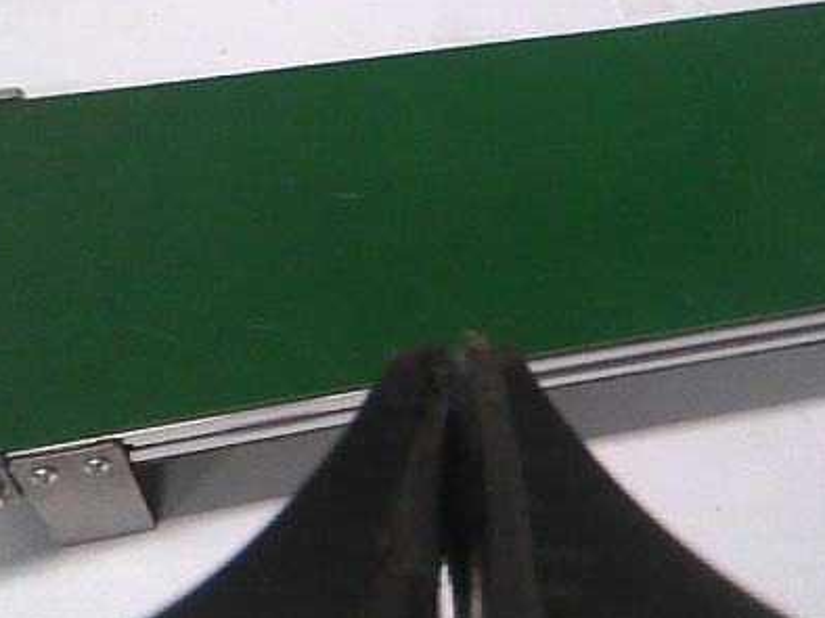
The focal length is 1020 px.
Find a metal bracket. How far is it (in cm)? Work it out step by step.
Location: (82, 489)
Edge pixels: (30, 502), (135, 481)
Apparent size = sqrt((135 - 30)^2 + (502 - 481)^2) = 107 px
Real size ≈ 3.4 cm
Depth = focal length * real size / apparent size = 1020 * 3.4 / 107 = 32.4 cm
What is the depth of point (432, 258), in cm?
36.4
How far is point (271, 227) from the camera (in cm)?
37.1
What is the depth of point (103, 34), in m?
0.53
